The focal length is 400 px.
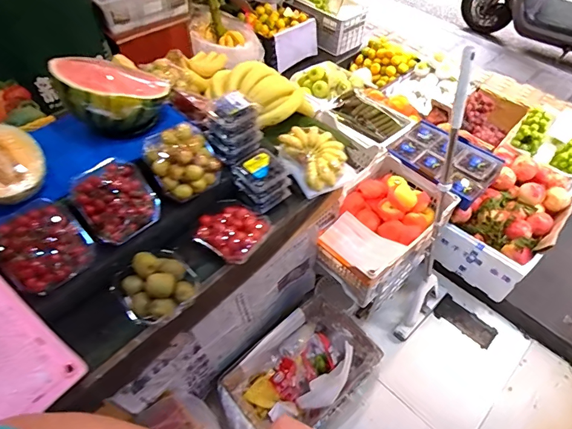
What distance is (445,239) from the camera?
5.768 ft

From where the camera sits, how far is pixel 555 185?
1803 mm

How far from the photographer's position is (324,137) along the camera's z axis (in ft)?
3.487

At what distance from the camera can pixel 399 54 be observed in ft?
7.976

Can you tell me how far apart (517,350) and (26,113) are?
76.49 inches

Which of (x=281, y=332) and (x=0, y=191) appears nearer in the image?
(x=0, y=191)

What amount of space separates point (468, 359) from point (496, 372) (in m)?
0.109

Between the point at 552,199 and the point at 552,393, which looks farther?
the point at 552,199

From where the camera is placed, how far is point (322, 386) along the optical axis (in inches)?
51.58

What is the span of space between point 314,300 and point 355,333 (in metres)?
0.193

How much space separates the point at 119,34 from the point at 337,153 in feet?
5.466

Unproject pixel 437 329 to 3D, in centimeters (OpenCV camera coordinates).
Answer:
(66.6, 50.4, 177.6)

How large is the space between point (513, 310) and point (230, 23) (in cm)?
231.7

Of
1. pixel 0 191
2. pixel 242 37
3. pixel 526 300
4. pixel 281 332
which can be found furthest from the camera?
pixel 242 37

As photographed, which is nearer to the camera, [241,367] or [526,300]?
[241,367]

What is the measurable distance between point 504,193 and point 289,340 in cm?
111.3

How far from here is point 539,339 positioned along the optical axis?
170.3 centimetres

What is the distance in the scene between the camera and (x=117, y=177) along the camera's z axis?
81.8cm

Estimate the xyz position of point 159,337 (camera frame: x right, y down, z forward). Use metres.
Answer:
(-0.256, 0.249, 0.817)

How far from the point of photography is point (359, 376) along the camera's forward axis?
138.7 centimetres

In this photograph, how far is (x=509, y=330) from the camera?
1.734 m

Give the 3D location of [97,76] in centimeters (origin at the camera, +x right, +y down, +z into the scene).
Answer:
(-41.0, -30.0, 87.6)

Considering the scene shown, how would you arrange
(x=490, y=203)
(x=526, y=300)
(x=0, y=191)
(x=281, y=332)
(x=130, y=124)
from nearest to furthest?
1. (x=0, y=191)
2. (x=130, y=124)
3. (x=281, y=332)
4. (x=490, y=203)
5. (x=526, y=300)
